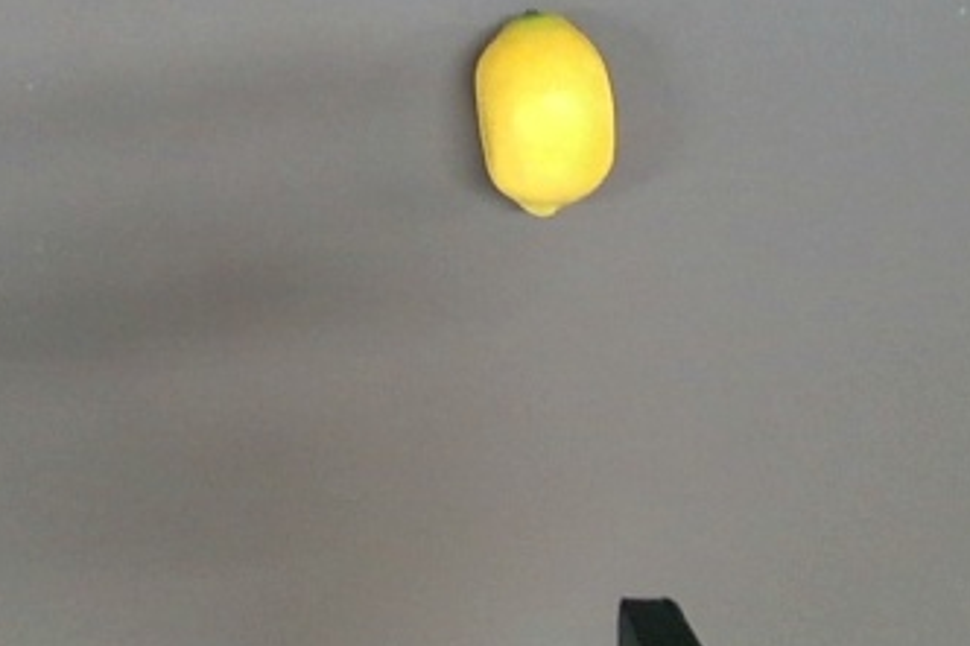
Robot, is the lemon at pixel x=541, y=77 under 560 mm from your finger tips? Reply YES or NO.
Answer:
YES.
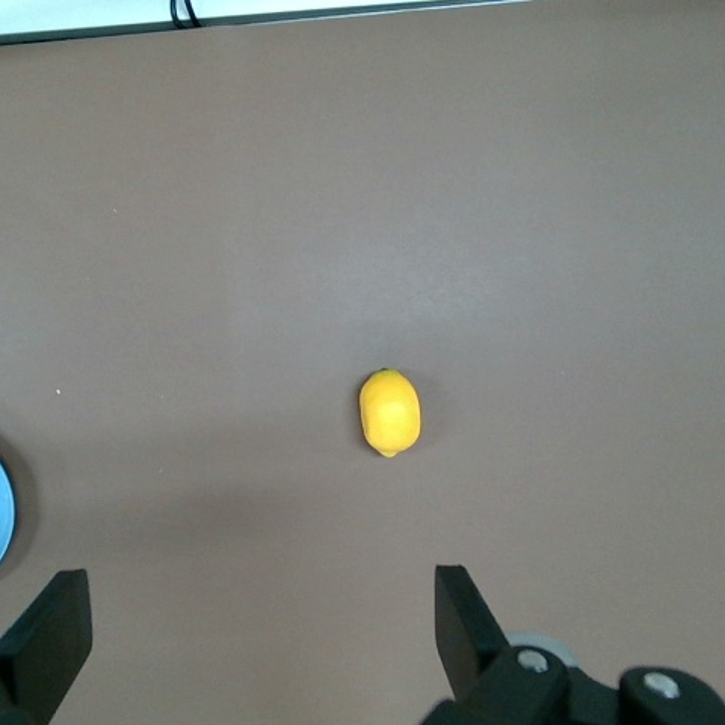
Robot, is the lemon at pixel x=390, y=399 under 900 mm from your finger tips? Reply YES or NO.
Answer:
YES.
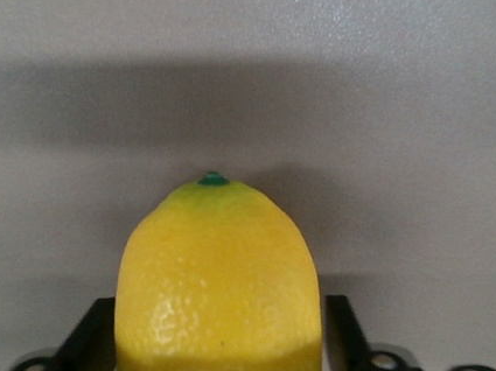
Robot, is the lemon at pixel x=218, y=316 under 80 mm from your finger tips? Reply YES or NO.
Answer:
YES.
